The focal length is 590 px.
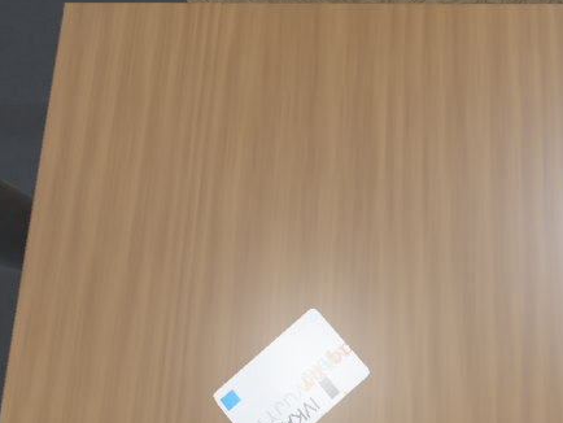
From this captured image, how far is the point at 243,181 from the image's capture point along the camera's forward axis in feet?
1.326

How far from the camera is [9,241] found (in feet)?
2.011

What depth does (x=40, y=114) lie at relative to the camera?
1.260m

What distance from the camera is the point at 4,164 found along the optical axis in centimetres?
123.7

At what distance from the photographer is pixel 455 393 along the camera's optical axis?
36.1 cm

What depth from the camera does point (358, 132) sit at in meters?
0.407

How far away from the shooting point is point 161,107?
1.385 ft

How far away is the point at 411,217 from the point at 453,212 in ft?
0.088

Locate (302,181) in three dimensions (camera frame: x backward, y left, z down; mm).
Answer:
(-401, -14, -21)

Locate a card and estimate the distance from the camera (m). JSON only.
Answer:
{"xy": [291, 386], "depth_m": 0.368}

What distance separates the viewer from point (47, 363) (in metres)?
0.382

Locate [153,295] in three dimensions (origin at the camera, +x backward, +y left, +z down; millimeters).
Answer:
(-389, 85, 56)
